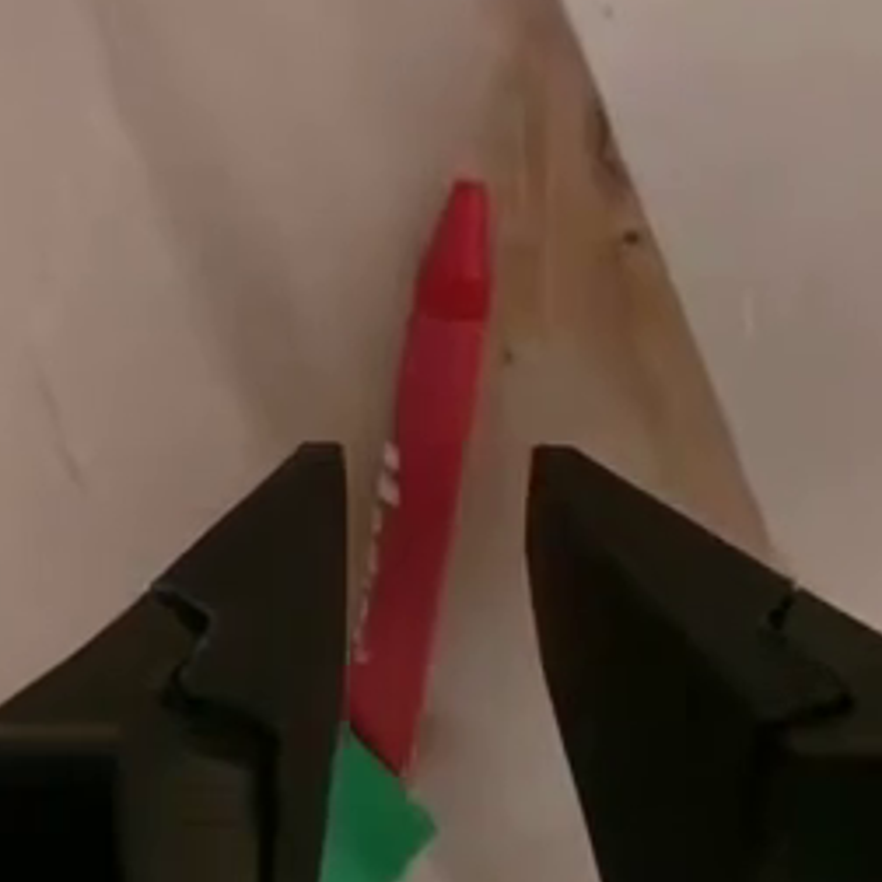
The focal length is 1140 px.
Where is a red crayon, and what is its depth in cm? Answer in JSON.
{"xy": [439, 376], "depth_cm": 11.3}
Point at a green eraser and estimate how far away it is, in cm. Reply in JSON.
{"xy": [376, 824], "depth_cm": 11.8}
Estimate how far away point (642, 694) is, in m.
0.08
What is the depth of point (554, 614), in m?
0.10
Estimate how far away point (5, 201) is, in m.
0.12
